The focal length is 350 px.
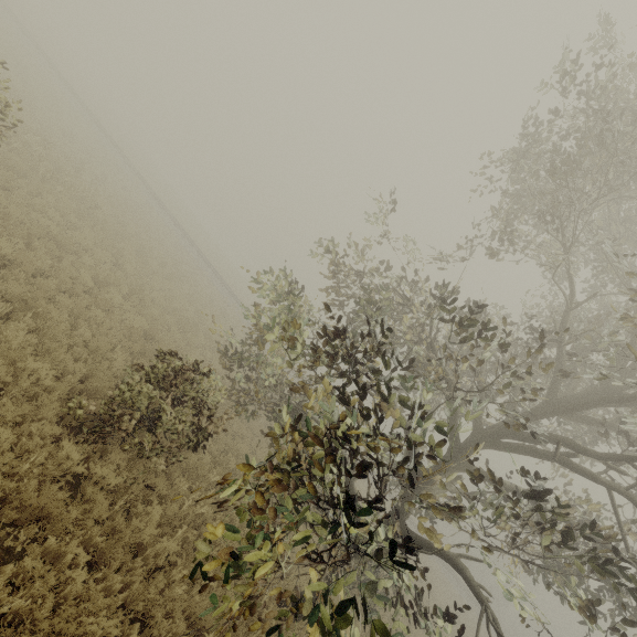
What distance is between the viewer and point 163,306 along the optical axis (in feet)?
52.8

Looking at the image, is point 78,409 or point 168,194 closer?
point 78,409

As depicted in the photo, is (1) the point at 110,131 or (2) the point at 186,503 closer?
(2) the point at 186,503

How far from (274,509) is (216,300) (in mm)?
24468

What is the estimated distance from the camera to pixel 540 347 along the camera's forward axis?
5.31 m

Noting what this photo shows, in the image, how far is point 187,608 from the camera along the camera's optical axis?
6.33 meters

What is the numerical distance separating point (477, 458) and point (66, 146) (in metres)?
24.3

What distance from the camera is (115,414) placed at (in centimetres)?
677

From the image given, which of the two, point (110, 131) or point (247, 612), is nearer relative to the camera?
point (247, 612)

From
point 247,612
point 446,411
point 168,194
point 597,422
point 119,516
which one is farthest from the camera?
point 168,194

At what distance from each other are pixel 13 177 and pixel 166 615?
529 inches

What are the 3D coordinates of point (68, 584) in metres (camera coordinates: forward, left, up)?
(5.16, 3.58, -3.83)

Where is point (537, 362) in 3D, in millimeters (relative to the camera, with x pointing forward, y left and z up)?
(12016, -7597, -1535)

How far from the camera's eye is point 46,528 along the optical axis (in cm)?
550

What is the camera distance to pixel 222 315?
24546 mm

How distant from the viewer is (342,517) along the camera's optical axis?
2.81m

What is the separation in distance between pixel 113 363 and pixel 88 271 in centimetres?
422

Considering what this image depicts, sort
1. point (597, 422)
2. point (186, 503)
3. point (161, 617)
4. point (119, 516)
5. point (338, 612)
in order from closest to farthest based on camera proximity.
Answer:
point (338, 612)
point (161, 617)
point (119, 516)
point (186, 503)
point (597, 422)

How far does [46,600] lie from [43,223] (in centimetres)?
1061

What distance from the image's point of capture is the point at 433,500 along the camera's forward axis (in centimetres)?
556

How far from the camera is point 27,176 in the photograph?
13.2 m

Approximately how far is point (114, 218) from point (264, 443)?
43.7 feet
